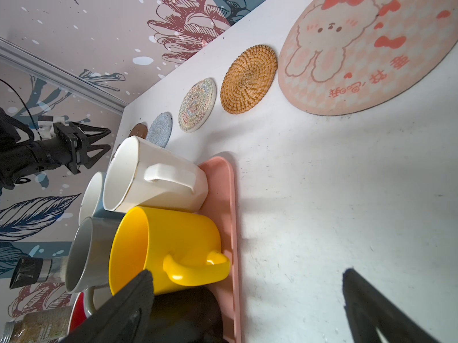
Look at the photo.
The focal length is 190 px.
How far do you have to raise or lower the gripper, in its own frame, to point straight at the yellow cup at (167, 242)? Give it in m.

Go 0.051 metres down.

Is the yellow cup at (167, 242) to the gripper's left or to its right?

Pretty sure it's left.

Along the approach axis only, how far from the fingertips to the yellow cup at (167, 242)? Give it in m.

Still 0.071 metres.

